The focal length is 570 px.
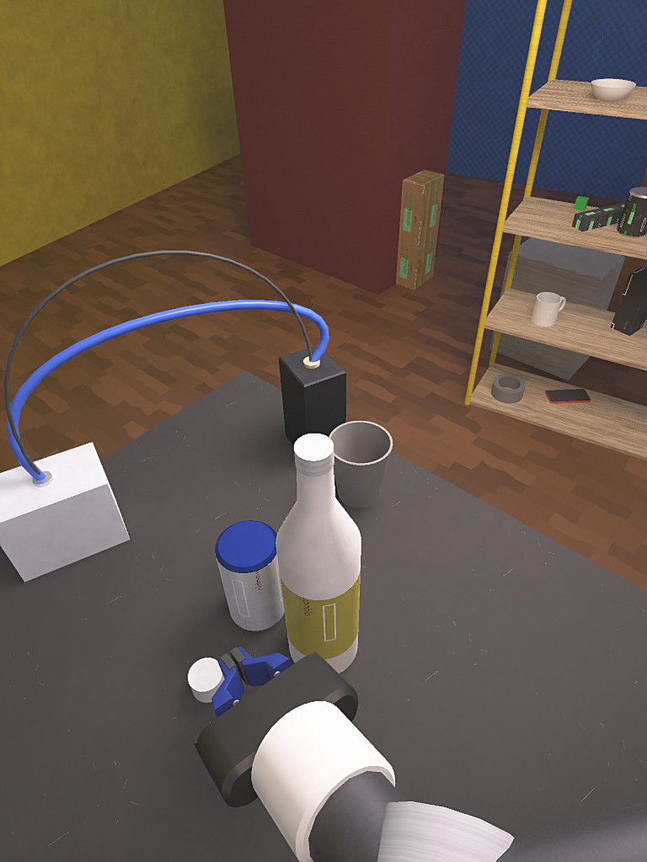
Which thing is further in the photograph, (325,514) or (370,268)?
(370,268)

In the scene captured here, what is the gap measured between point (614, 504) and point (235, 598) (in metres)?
1.441

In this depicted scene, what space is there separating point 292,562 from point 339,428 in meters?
0.299

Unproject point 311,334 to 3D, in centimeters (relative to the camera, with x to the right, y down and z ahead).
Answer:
(-5.1, -40.5, 240.7)

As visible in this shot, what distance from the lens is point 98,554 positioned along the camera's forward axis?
2.396ft

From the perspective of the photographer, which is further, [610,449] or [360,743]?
[610,449]

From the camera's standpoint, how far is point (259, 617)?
2.045ft

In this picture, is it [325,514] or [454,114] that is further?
[454,114]

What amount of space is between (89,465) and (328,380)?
313 mm

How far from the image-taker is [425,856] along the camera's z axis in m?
0.262

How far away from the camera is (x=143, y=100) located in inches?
132.94

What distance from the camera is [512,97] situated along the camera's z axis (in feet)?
11.103

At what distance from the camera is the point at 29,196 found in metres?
2.970

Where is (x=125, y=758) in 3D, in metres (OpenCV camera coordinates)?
(-0.190, 0.316, 0.552)

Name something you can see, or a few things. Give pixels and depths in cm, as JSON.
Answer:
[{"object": "cup", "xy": [360, 449], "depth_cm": 78.7}, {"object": "cap", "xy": [205, 678], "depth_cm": 58.1}]

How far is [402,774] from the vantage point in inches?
21.11

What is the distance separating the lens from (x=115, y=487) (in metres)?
0.815

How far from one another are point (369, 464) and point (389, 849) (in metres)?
0.459
